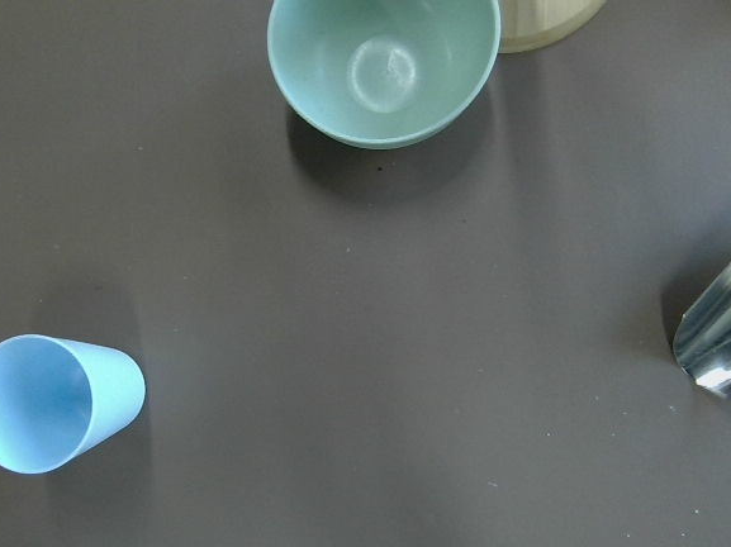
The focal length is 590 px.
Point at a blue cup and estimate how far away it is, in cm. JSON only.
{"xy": [52, 402], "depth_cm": 38.8}
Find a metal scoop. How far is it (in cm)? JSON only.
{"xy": [721, 336], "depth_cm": 34.2}
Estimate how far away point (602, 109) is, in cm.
37.4
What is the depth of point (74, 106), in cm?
42.2
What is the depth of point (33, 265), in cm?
41.8
